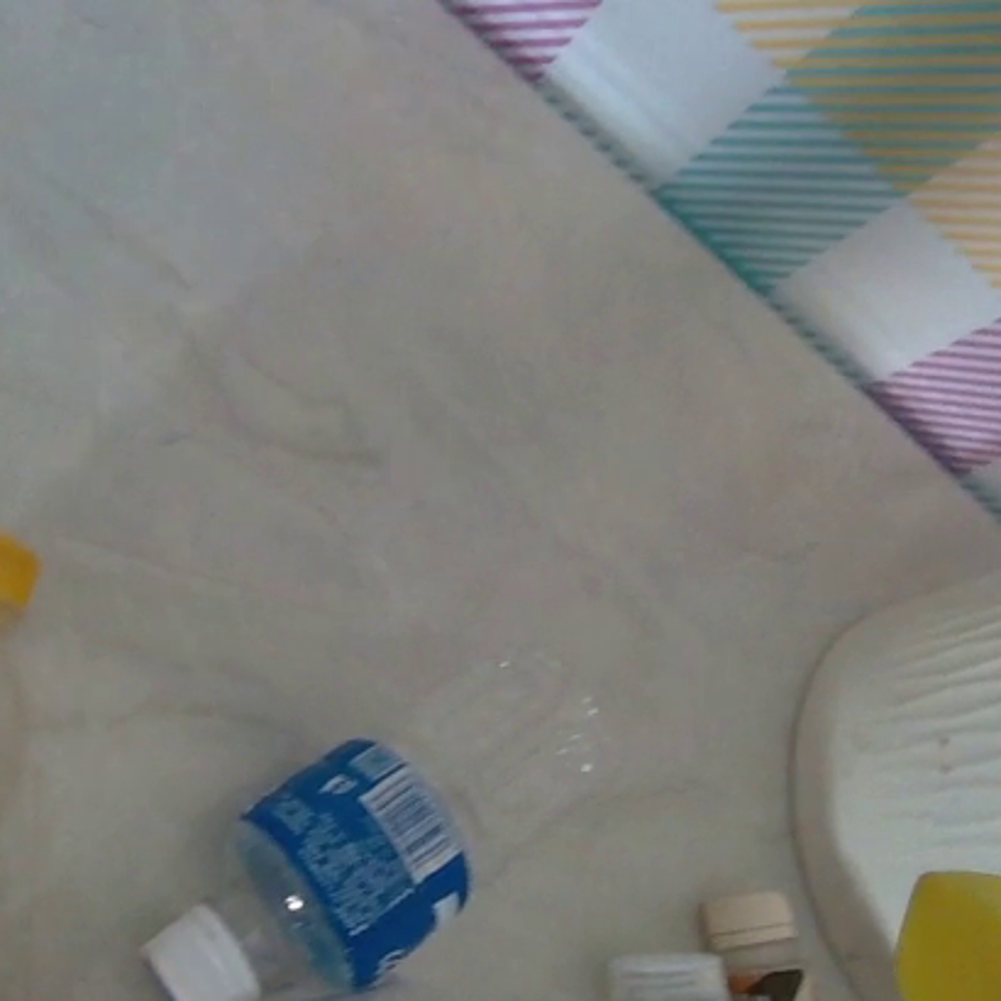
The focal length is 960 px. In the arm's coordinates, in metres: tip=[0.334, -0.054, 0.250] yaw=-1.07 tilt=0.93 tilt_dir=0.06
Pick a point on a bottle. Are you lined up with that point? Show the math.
Bottle: pixel (362, 855)
Where the gripper would land if lowered vertically: (30, 926)
Error right in the picture ≈ 0.076 m
Error up in the picture ≈ 0.019 m
Picture right, in the arm's axes = (cos(yaw), sin(yaw)) = (cos(-1.07), sin(-1.07)) = (0.480, -0.877)
Picture up, in the arm's axes = (-sin(yaw), cos(yaw)) = (0.877, 0.480)
Move = error right × picture right + error up × picture up = 0.076 × (0.480, -0.877) + 0.019 × (0.877, 0.480) = (0.053, -0.058) m
Goal = tip + move = (0.334, -0.054) + (0.053, -0.058) = (0.387, -0.112) m
Distance to move = √(0.053² + (-0.058)²) = 0.079 m
Lined up (within 0.02 m)? 0.079 ≥ 0.02, so no
